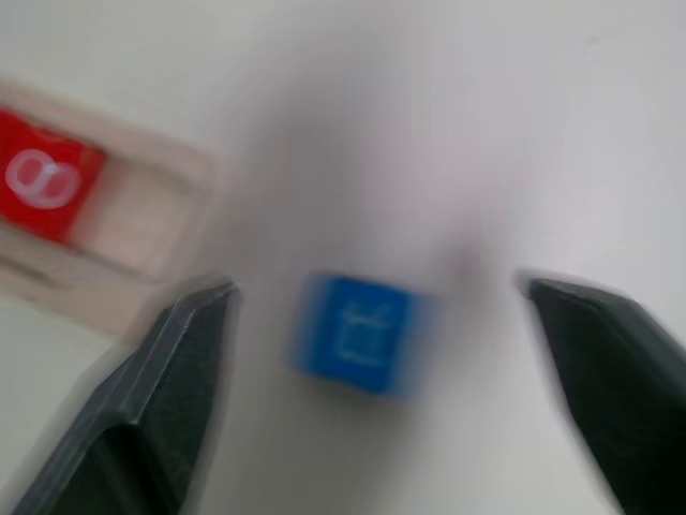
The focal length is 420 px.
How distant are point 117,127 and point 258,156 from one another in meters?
0.05

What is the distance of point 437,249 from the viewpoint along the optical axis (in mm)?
131

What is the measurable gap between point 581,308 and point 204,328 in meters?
0.07

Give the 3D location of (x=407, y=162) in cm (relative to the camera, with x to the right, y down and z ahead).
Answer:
(2.3, -3.1, 14.0)

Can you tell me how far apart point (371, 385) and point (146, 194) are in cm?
9.1

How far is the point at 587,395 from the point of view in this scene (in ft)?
0.25

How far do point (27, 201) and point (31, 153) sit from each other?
0.050 ft

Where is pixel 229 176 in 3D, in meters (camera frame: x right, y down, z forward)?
(-0.035, -0.026, 0.137)

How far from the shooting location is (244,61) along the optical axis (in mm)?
147

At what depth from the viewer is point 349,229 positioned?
0.439 feet

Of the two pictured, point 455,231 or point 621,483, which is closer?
point 621,483

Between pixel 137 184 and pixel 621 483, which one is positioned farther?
pixel 137 184

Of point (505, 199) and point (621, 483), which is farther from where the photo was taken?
point (505, 199)

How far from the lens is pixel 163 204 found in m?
0.13

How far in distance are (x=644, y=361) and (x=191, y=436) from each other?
0.07 metres

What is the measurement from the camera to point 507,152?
140mm

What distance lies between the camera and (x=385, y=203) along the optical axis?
137mm

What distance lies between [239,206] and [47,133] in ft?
0.21

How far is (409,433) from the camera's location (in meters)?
0.12

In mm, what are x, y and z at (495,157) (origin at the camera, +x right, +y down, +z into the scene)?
(52, -33, 140)

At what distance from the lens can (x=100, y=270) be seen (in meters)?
0.13
